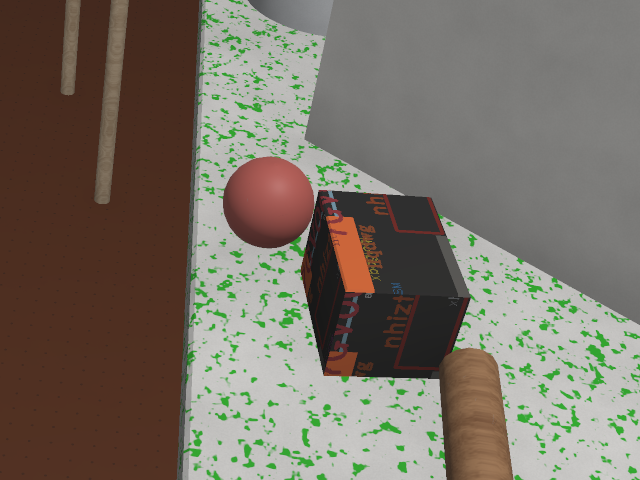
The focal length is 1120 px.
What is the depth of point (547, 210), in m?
0.544
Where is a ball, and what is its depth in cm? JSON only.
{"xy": [268, 202], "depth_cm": 50.3}
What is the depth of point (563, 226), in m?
0.542
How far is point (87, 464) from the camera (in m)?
1.543
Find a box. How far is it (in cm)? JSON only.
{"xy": [381, 285], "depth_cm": 44.7}
